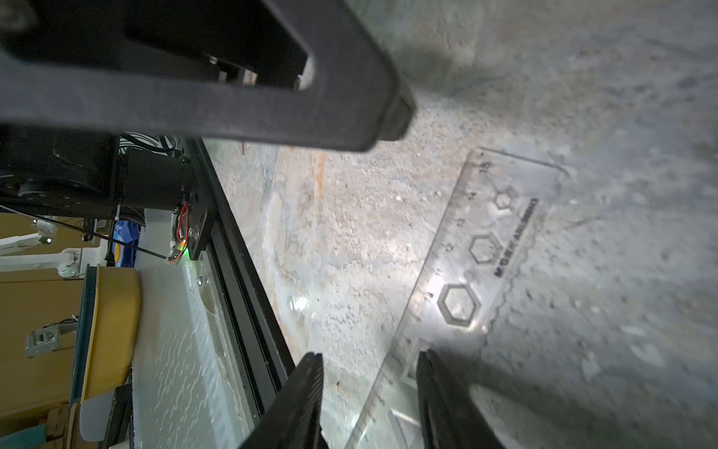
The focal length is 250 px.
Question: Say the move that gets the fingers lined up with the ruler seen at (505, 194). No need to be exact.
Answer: 4 cm right, 6 cm up

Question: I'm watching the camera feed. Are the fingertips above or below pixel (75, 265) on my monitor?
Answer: below

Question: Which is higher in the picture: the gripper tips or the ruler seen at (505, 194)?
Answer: the ruler seen at (505, 194)

